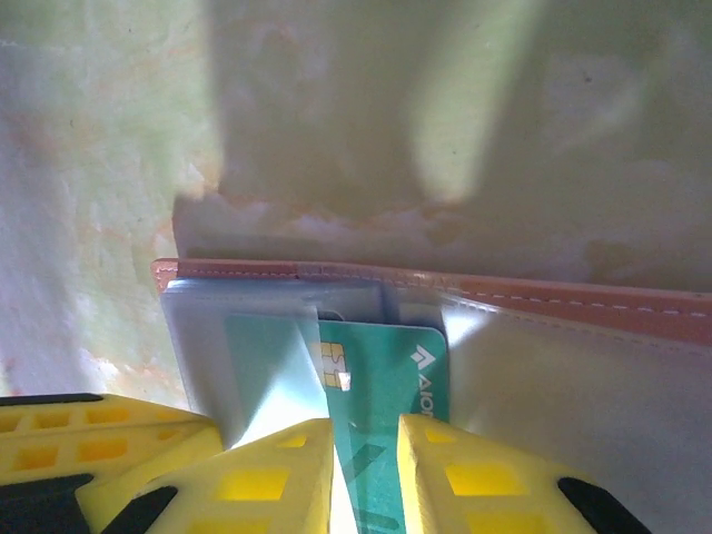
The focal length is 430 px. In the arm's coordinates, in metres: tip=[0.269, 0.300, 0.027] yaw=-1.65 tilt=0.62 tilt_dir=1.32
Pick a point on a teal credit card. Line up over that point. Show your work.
Teal credit card: pixel (384, 373)
Where the gripper would land: (377, 426)
Offset right in the picture ≈ 0.001 m
Offset up in the picture ≈ 0.013 m
Picture right, in the arm's axes = (cos(yaw), sin(yaw)) = (cos(-1.65), sin(-1.65)) = (-0.079, -0.997)
Picture up, in the arm's axes = (-sin(yaw), cos(yaw)) = (0.997, -0.079)
Move = offset right × picture right + offset up × picture up = 0.001 × (-0.079, -0.997) + 0.013 × (0.997, -0.079) = (0.013, -0.002) m
Goal = tip + move = (0.269, 0.300) + (0.013, -0.002) = (0.282, 0.298) m
Distance to move = √(0.013² + (-0.002)²) = 0.013 m
Lined up before moving (within 0.02 m)? 0.013 < 0.02, so yes
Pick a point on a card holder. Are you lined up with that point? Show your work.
Card holder: pixel (579, 302)
Where the gripper would land: (377, 426)
Offset right in the picture ≈ 0.034 m
Offset up in the picture ≈ 0.034 m
Picture right, in the arm's axes = (cos(yaw), sin(yaw)) = (cos(-1.65), sin(-1.65)) = (-0.079, -0.997)
Picture up, in the arm's axes = (-sin(yaw), cos(yaw)) = (0.997, -0.079)
Move = offset right × picture right + offset up × picture up = 0.034 × (-0.079, -0.997) + 0.034 × (0.997, -0.079) = (0.031, -0.037) m
Goal = tip + move = (0.269, 0.300) + (0.031, -0.037) = (0.300, 0.263) m
Distance to move = √(0.031² + (-0.037)²) = 0.048 m
Lined up (within 0.02 m)? 0.048 ≥ 0.02, so no
